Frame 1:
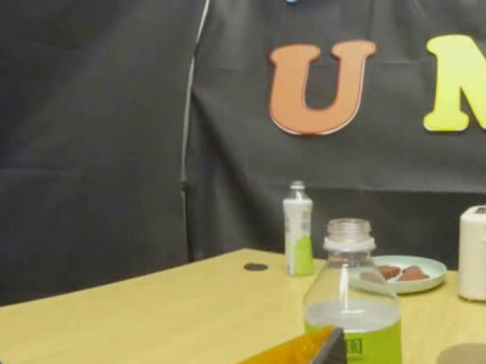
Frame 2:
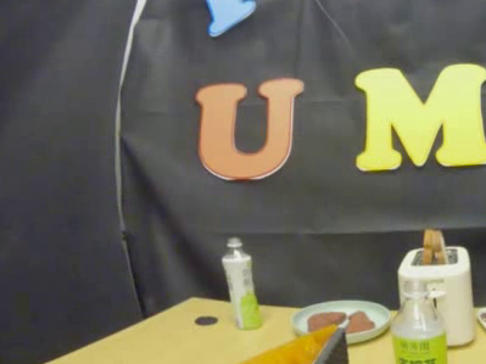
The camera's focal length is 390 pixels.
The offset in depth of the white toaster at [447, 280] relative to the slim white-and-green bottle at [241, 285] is -26cm.
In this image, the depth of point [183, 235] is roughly 113cm.
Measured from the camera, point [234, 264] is 79cm away.
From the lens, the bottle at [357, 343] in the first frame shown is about 19cm away.
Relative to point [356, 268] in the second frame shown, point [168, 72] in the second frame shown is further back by 28cm.
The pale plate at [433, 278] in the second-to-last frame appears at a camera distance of 63cm.
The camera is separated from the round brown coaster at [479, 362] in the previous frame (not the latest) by 32cm.
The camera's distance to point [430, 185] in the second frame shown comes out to 83cm.
